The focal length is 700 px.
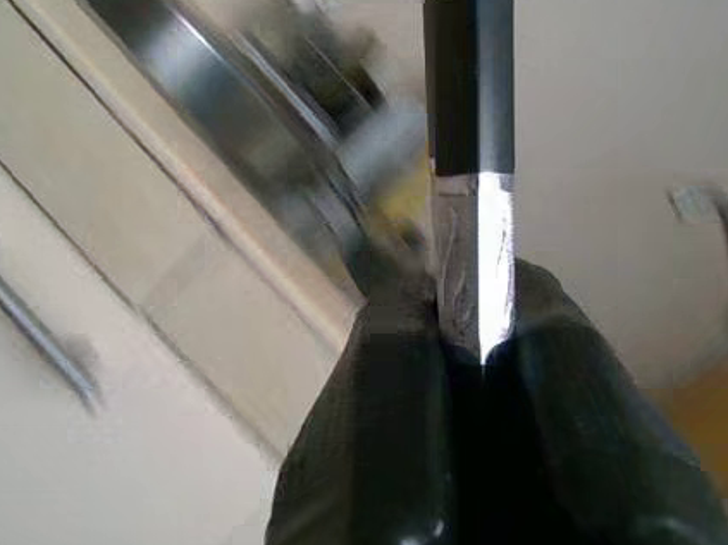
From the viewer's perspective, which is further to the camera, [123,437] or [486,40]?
[123,437]

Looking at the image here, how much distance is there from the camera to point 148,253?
1.365ft

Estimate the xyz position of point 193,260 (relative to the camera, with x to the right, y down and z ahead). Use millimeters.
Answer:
(-100, -8, 413)

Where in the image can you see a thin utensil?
[468, 148]

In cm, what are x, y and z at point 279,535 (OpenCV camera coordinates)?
(-0.8, 2.5, 6.8)

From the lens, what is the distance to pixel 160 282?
41.9 cm

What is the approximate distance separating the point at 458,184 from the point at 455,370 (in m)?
0.020

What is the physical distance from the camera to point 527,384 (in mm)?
67

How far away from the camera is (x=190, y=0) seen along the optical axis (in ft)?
3.093

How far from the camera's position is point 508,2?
8.0 cm

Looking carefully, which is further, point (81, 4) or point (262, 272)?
point (81, 4)

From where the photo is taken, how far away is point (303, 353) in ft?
1.363

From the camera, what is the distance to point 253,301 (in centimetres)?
41.3

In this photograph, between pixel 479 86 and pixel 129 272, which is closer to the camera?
pixel 479 86

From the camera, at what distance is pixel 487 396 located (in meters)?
0.073

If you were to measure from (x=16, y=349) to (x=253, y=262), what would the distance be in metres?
0.163

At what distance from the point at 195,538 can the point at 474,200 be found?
43.1cm

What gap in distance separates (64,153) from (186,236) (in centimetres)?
8.8
